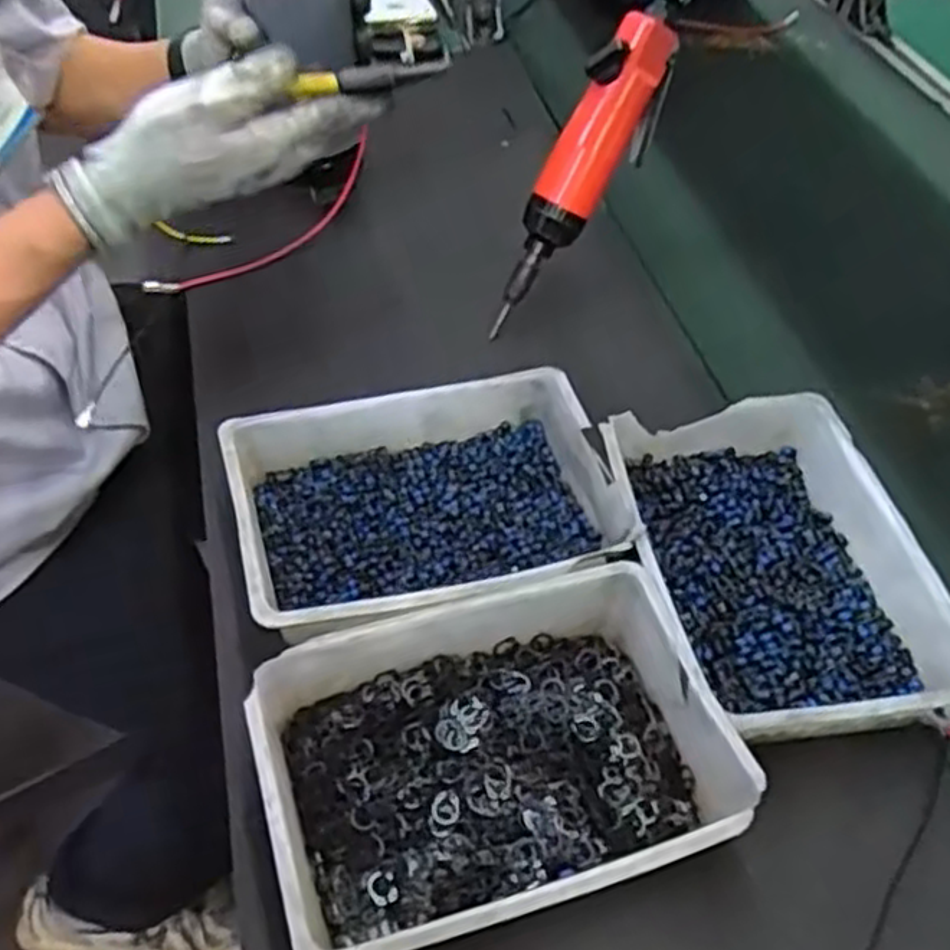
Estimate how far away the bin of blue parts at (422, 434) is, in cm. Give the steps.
Edge pixels: (237, 546), (613, 479)
Actual span across the view ≈ 21.1 cm
Span in pixels = sqrt((613 - 237)^2 + (546 - 479)^2) = 382 px
Focal length ≈ 940 px
Distance from the camera = focal length * actual span / span in pixels = 940 * 21.1 / 382 = 51.9 cm
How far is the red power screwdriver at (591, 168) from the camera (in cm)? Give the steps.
Edge pixels: (647, 9), (494, 338)
Actual span across the view ≈ 24.3 cm
Span in pixels = sqrt((647 - 494)^2 + (338 - 9)^2) = 363 px
Distance from the camera = focal length * actual span / span in pixels = 940 * 24.3 / 363 = 62.9 cm
